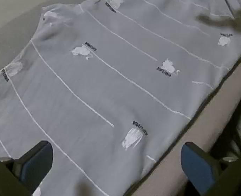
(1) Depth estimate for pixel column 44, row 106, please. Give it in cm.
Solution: 24.9cm
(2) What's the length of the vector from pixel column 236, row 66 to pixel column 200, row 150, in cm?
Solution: 22.8cm
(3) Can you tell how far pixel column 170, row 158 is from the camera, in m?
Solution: 0.233m
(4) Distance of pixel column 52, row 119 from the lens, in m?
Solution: 0.241m
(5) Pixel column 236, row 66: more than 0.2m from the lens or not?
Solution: yep
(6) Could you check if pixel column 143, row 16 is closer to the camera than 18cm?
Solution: nope
